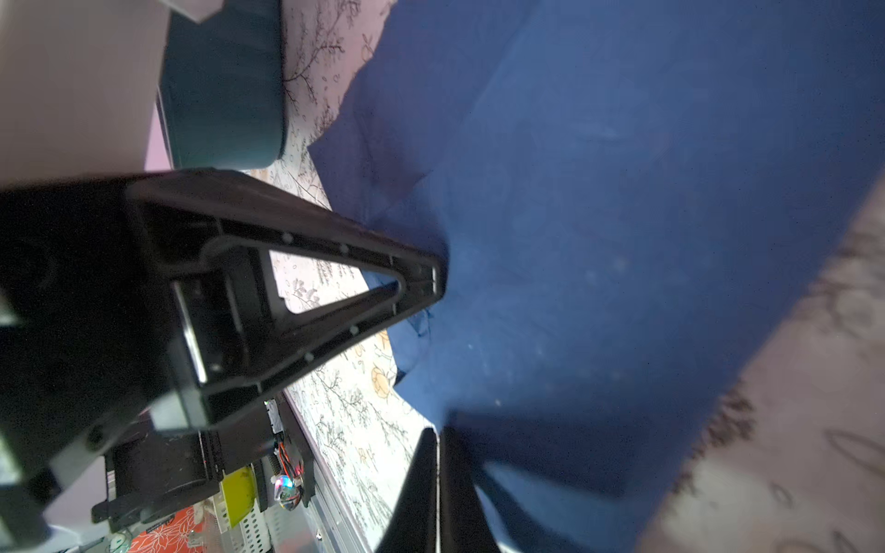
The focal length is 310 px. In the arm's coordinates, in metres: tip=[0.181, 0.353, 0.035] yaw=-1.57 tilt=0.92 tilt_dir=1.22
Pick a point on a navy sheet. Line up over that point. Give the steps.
Navy sheet: pixel (631, 158)
Where the gripper would land: (483, 416)
Offset right in the picture ≈ 0.044 m
Offset up in the picture ≈ 0.074 m
Picture right, in the arm's axes = (cos(yaw), sin(yaw)) = (cos(-1.57), sin(-1.57)) = (0.001, -1.000)
Picture up, in the arm's axes = (-sin(yaw), cos(yaw)) = (1.000, 0.001)
Move = offset right × picture right + offset up × picture up = 0.044 × (0.001, -1.000) + 0.074 × (1.000, 0.001) = (0.074, -0.044) m
Target = tip + move = (0.181, 0.353) + (0.074, -0.044) = (0.255, 0.309) m
Length of the move = √(0.074² + (-0.044)²) = 0.086 m
Already lined up (within 0.02 m)? 0.086 ≥ 0.02, so no
